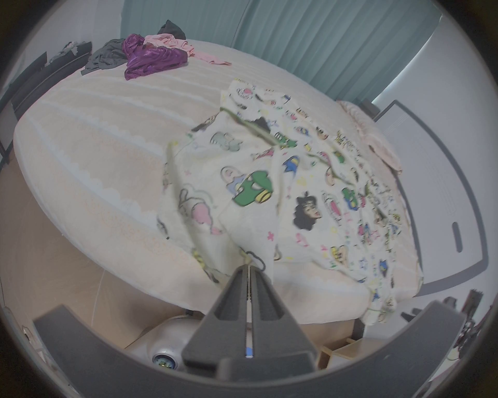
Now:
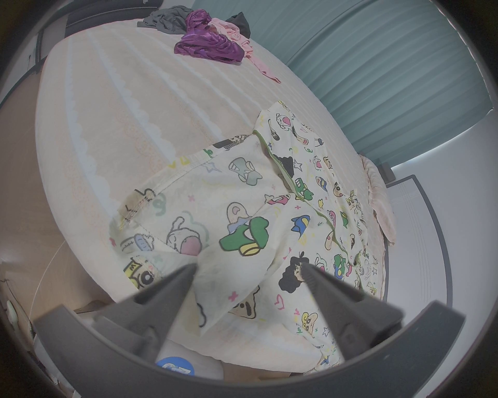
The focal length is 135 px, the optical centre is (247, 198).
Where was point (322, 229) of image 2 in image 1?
[317, 169]
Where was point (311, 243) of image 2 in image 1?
[311, 183]
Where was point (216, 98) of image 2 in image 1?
[179, 98]
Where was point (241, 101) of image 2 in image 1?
[201, 92]
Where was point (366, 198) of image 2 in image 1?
[357, 136]
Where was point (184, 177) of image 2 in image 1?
[176, 161]
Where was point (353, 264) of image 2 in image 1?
[365, 195]
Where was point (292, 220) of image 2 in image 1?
[284, 164]
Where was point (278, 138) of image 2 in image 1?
[245, 107]
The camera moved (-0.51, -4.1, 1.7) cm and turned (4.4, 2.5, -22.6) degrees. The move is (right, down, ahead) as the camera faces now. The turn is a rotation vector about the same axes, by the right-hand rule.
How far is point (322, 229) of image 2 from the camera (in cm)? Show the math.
Match in image 1: (317, 169)
Lens distortion: too large to triangulate
Depth ≈ 21.7 cm
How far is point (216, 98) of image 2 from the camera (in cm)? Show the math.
Match in image 1: (179, 98)
Lens distortion: too large to triangulate
Depth ≈ 19.8 cm
